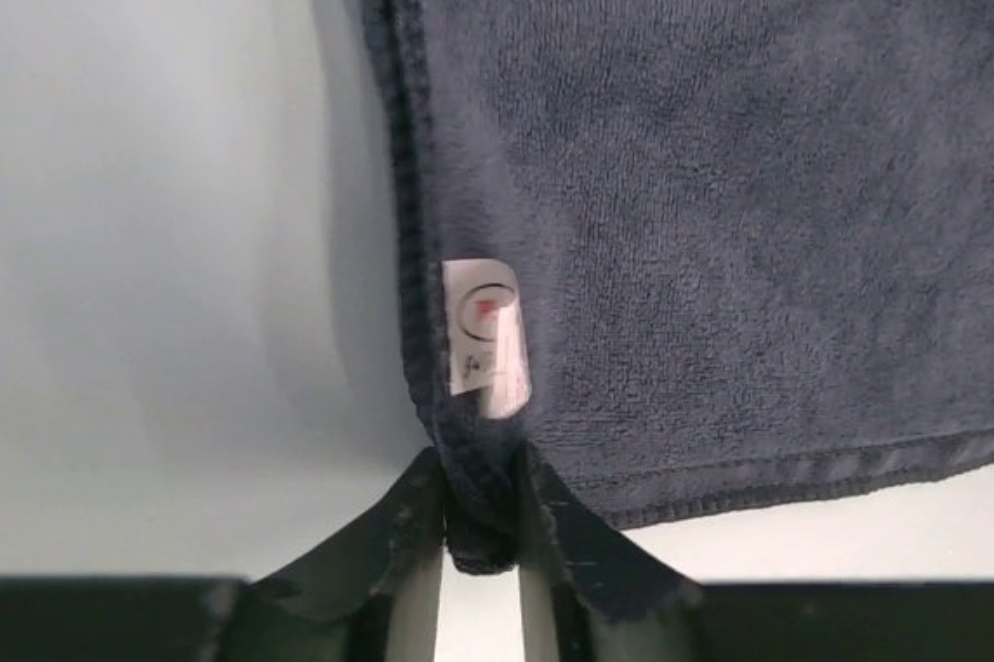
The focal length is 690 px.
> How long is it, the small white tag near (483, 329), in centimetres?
3.3
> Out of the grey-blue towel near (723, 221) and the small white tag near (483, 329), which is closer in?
small white tag
